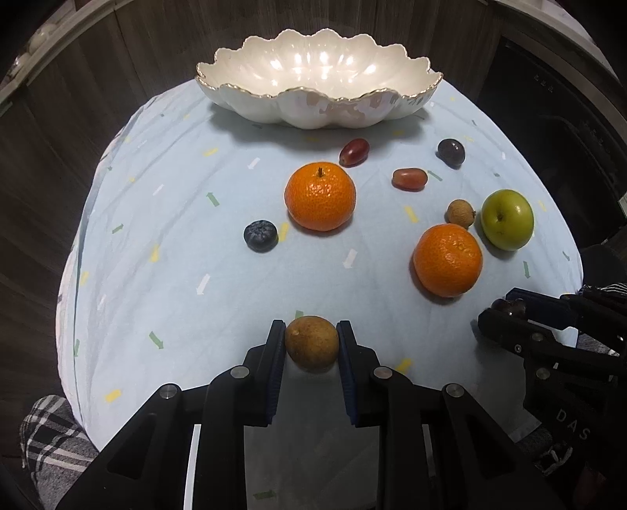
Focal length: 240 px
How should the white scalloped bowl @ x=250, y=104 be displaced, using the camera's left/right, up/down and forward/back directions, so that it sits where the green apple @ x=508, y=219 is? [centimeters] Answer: 19.2 cm to the right; 10.0 cm down; 3.3 cm back
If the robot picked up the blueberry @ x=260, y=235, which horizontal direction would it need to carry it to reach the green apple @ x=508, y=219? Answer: Right
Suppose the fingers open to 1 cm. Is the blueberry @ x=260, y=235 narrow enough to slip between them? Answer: No
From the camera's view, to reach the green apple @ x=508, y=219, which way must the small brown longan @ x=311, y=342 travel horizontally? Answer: Right
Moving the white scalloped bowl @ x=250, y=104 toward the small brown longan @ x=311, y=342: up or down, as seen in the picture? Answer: Down
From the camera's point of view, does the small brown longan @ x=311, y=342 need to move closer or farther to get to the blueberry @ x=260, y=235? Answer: Farther
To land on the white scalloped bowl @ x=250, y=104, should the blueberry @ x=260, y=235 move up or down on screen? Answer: Up
